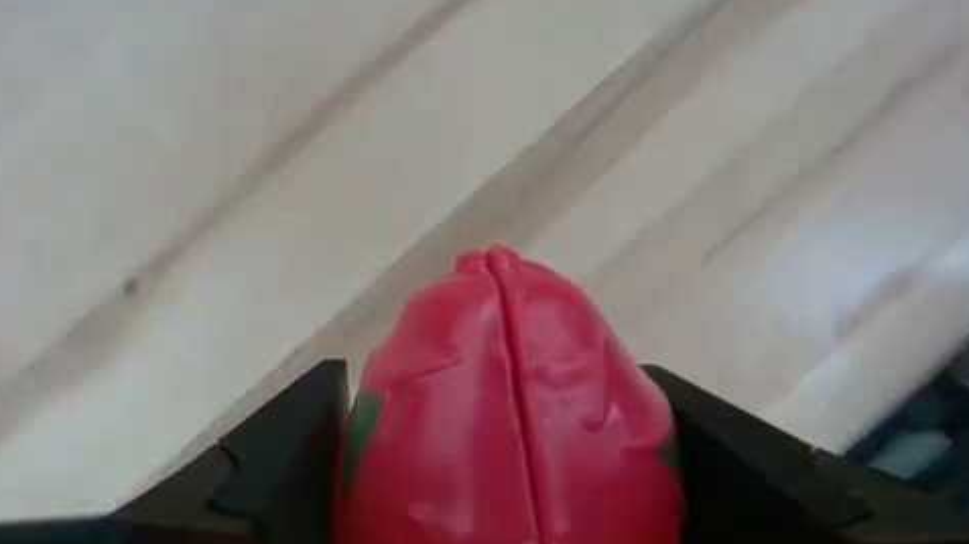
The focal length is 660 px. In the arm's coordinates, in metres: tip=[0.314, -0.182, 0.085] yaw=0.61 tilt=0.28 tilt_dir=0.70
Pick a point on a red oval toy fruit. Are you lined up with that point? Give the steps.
Red oval toy fruit: at (510, 502)
Spot straight below the gripper: (507, 401)
Offset right in the image ≈ -0.012 m
Offset up in the image ≈ 0.006 m (measured in the arm's xy plane; from this camera angle, the point appears below the landing spot)
Image right, in the arm's axes = (cos(yaw), sin(yaw)) = (cos(0.61), sin(0.61)) = (0.820, 0.573)
Image up, in the arm's axes = (-sin(yaw), cos(yaw)) = (-0.573, 0.820)
Move = offset right * image right + offset up * image up = -0.012 * (0.820, 0.573) + 0.006 * (-0.573, 0.820) = (-0.013, -0.002) m
Goal = tip + move = (0.314, -0.182) + (-0.013, -0.002) = (0.301, -0.184) m
Length of the move = sqrt((-0.013)^2 + (-0.002)^2) = 0.013 m
Lined up (within 0.02 m)? 0.013 < 0.02, so yes
